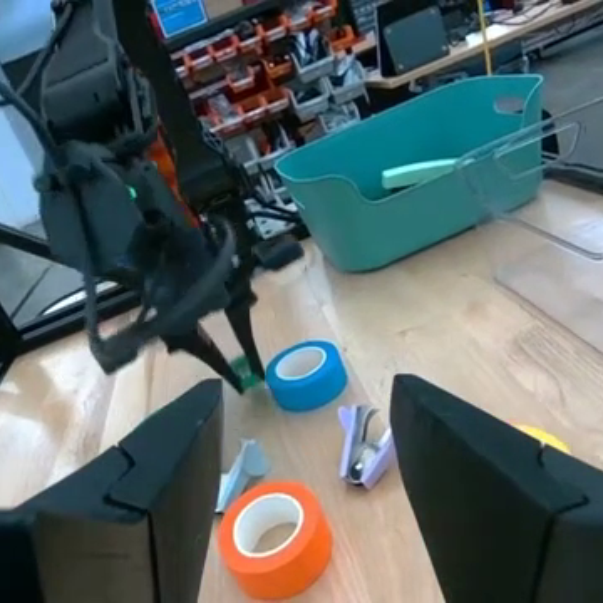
### How far is the fingertip position from the orange tape located at (275, 575) (centimetres)?
About 21 centimeters

### If the gripper moves 50 centimeters in the direction it points, is it still short of the blue tape roll, or not?
Nope

